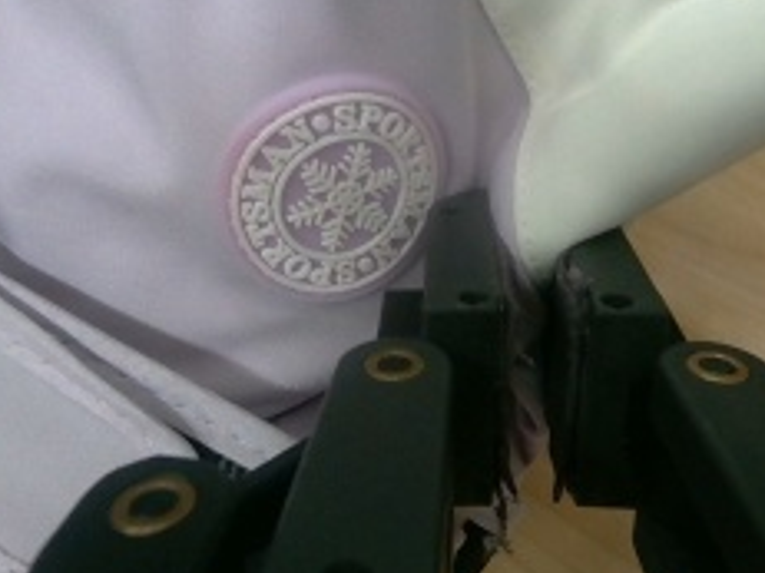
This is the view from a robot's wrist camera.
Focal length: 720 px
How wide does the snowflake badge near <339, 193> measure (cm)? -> 2.6 centimetres
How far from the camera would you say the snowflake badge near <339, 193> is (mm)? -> 87 millimetres
